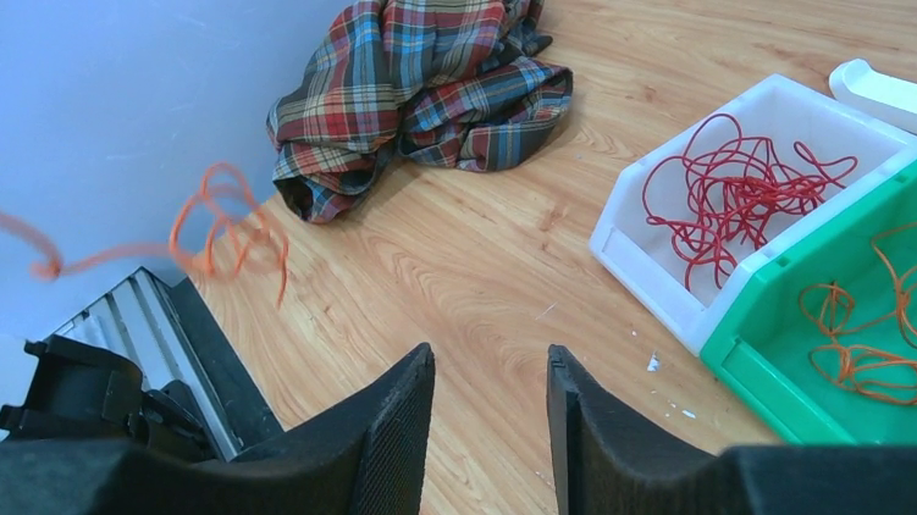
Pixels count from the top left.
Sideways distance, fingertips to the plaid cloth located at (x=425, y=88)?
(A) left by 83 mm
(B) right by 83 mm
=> A
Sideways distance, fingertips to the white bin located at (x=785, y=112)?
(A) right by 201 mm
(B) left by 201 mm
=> A
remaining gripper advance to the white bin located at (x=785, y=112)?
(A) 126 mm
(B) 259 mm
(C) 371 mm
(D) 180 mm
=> B
